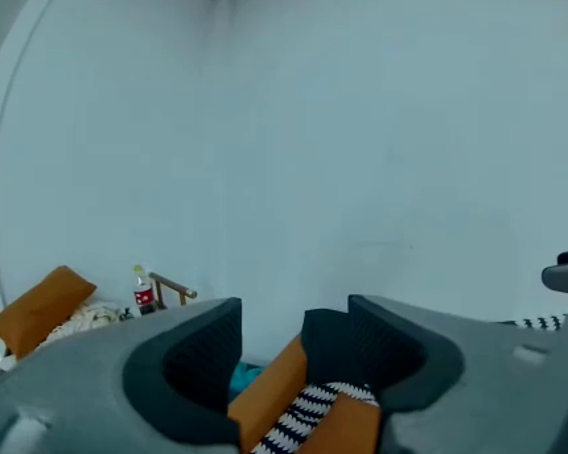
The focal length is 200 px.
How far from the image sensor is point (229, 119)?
0.941 m

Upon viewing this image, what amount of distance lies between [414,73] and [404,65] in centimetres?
5.0

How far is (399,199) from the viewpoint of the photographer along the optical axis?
0.609 meters

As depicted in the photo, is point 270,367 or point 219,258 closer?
point 270,367

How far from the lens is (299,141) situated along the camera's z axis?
2.524 ft

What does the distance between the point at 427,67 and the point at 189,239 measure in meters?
1.310

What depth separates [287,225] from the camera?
2.745 ft

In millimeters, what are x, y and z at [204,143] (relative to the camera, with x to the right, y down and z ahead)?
(-458, -465, 1032)

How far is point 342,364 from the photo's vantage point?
0.666m

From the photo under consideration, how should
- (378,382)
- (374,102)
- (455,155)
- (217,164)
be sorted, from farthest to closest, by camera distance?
(217,164) → (374,102) → (455,155) → (378,382)

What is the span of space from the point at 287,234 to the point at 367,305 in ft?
2.496

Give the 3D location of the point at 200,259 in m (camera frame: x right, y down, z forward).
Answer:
(-0.460, 0.183, 1.065)

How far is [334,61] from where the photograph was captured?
64.8 cm

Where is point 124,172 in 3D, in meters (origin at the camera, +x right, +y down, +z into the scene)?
(-0.687, -0.217, 0.717)

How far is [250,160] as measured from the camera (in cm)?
89.7

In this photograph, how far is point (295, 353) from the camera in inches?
27.59

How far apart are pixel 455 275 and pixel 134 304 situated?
126.9cm

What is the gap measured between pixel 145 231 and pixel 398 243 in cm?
103.5

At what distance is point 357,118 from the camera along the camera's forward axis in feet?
2.109

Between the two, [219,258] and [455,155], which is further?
[219,258]

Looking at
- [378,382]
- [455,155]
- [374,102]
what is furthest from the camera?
[374,102]

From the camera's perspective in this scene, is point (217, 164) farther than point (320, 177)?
Yes

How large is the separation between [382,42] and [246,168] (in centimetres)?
81.1
